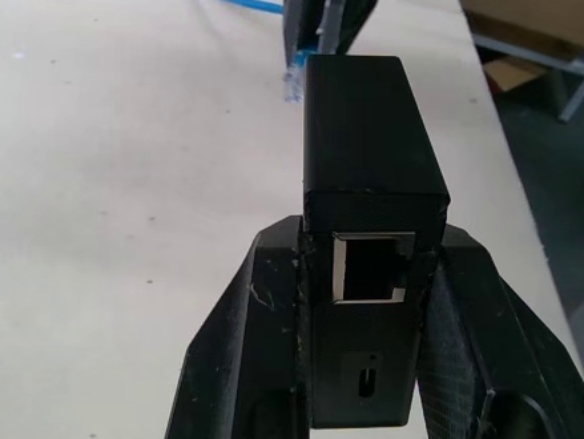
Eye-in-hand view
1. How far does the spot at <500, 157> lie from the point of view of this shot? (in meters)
Roughly 0.300 m from the viewpoint.
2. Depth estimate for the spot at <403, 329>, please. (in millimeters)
Approximately 84 mm.
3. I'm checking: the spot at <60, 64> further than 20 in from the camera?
no
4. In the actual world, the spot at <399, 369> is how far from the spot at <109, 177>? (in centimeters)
approx 18.1 cm
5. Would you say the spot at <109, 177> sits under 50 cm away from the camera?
yes
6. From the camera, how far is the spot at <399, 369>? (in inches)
It's roughly 3.5 in from the lens.
